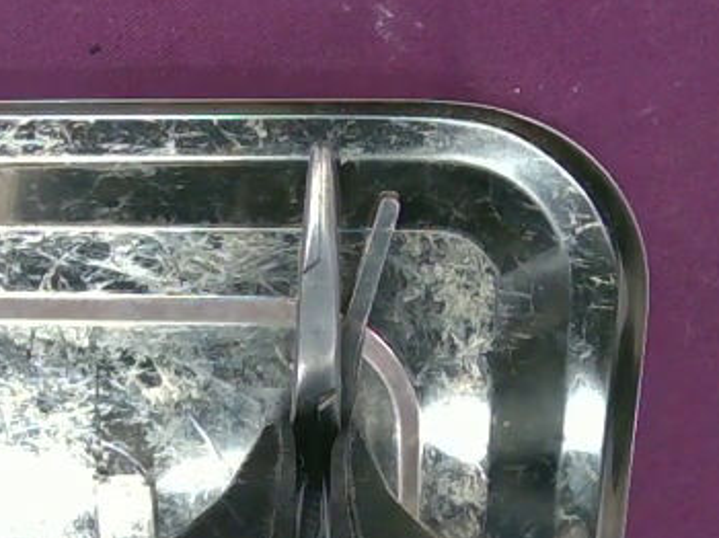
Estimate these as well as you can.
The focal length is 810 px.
For this image, determine the depth of the point at (672, 259).
a) 146mm
b) 224mm
c) 95mm
d) 344mm
a) 146mm
What is the depth value of the point at (543, 169)?
a) 280mm
b) 140mm
b) 140mm
Compute the norm of the vector from the point at (17, 475) to the point at (19, 313).
a) 15mm
b) 33mm
b) 33mm
does the point at (317, 417) exceed 300mm in distance from the camera
a) Yes
b) No
b) No
The point at (317, 417) and the point at (185, 60): distance?
a) 21mm
b) 12mm
c) 65mm
d) 37mm
c) 65mm
Depth to the point at (239, 72), please.
a) 397mm
b) 281mm
c) 199mm
d) 141mm
d) 141mm
Next, the distance between the point at (543, 169) and the point at (239, 72).
a) 117mm
b) 54mm
b) 54mm
